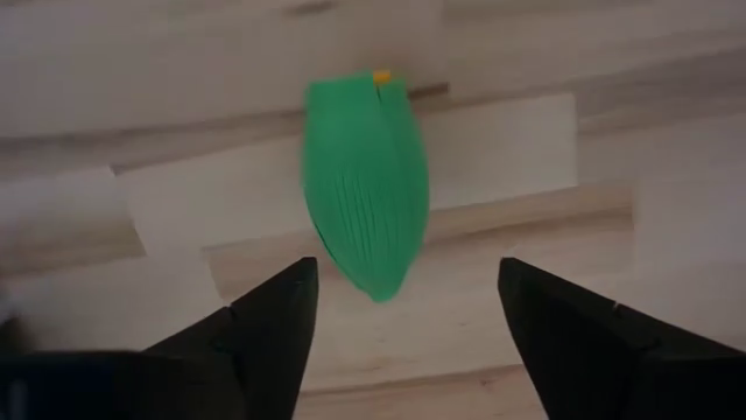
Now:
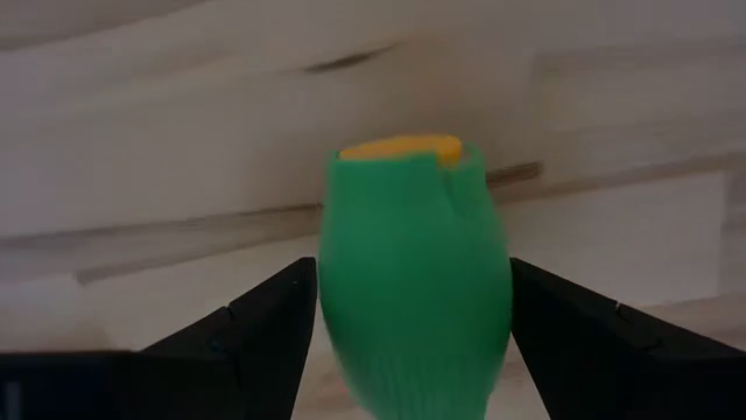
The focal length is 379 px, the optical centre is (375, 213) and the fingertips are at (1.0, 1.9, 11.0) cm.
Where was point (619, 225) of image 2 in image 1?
[503, 131]
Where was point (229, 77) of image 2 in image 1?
[235, 18]
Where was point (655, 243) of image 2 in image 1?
[529, 145]
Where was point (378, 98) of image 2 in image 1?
[339, 36]
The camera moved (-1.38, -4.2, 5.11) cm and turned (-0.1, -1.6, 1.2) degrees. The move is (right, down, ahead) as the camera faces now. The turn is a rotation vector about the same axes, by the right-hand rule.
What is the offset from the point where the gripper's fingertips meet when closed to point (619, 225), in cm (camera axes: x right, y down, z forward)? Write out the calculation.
Match in image 1: (503, 131)
Lens distortion: small
Corrected for the turn = (503, 131) rotated by (0.1, 1.6, -1.2) degrees = (513, 127)
Parallax in x = 513 − 619 = -106 px
Pixels from centre = 513 − 375 = 138 px
Depth = (focal length × move right − pixels from centre × move ahead) / parallax = (379 × (-1.38) − 138 × 5.11) / (-106) = (-523.02 − 705.18) / (-106) = -1228.2 / (-106) = 11.6 cm
Right of the camera = (x − centre x) × depth / focal length = (619 − 375) × 11.6 / 379 = 7.5 cm
Down from the camera = (y − centre y) × depth / focal length = (225 − 213) × 11.6 / 379 = 0.4 cm
From the fingertips = (right, down, depth) − fingertips = (7.5, 0.4, 11.6) − (1.0, 1.9, 11.0) = (6.5, -1.5, 0.6) cm
Would the fingertips close on that exact spot? no
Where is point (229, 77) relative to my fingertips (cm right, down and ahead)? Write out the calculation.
Match in image 1: (235, 18)
Lens distortion: small
Corrected for the turn = (235, 18) rotated by (0.1, 1.6, -1.2) degrees = (243, 22)
Parallax in y = 22 − 77 = -55 px
Pixels from centre = 22 − 213 = -191 px
Depth = (focal length × move down − pixels from centre × move ahead) / parallax = (379 × (-4.2) − (-191) × 5.11) / (-55) = (-1591.8 − (-976.01)) / (-55) = -615.79 / (-55) = 11.2 cm
Right of the camera = (x − centre x) × depth / focal length = (229 − 375) × 11.2 / 379 = -4.3 cm
Down from the camera = (y − centre y) × depth / focal length = (77 − 213) × 11.2 / 379 = -4.0 cm
From the fingertips = (right, down, depth) − fingertips = (-4.3, -4.0, 11.2) − (1.0, 1.9, 11.0) = (-5.3, -5.9, 0.2) cm
Would the fingertips close on that exact spot? no
